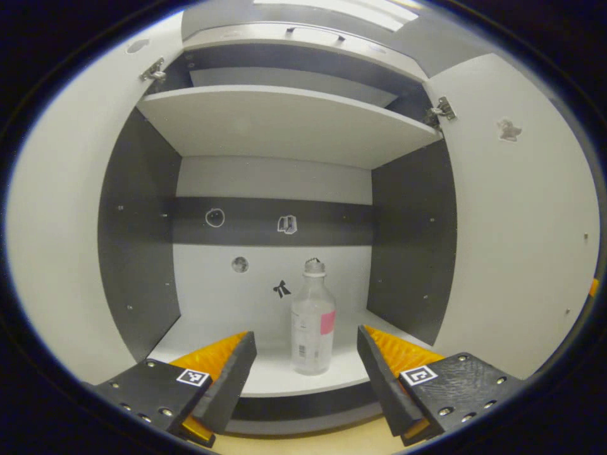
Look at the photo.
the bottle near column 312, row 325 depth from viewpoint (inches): 9.4
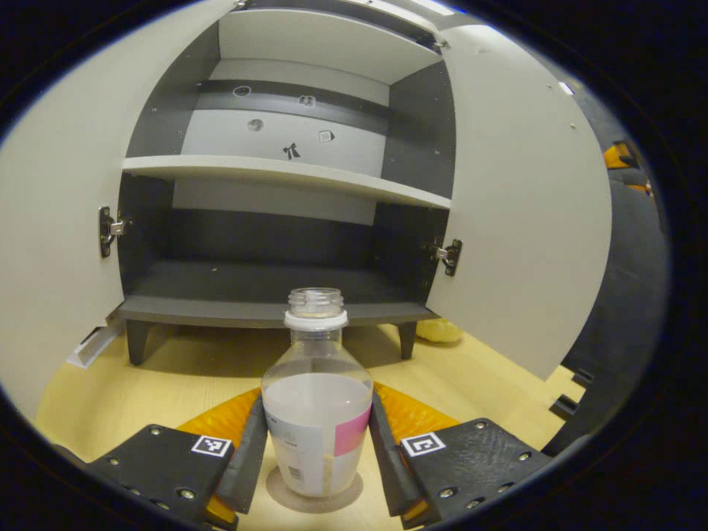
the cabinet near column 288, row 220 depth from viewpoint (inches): 18.8
